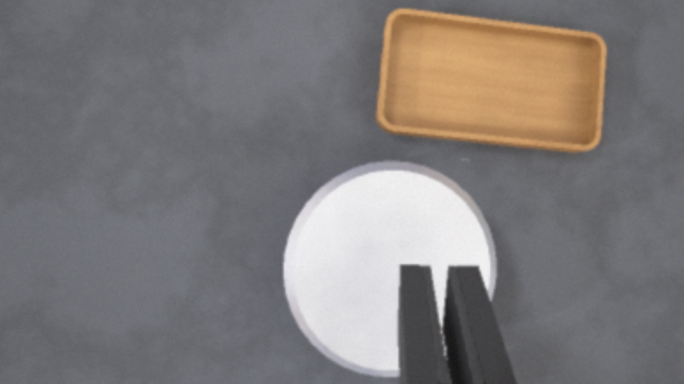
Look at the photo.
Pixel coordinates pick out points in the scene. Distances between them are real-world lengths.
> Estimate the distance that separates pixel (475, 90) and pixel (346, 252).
10 cm
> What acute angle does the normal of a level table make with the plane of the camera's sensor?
90 degrees
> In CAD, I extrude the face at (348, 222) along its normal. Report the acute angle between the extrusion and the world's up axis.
0 degrees
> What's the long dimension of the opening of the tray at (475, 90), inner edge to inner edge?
10 cm
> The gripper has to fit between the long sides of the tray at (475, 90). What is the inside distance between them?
5 cm
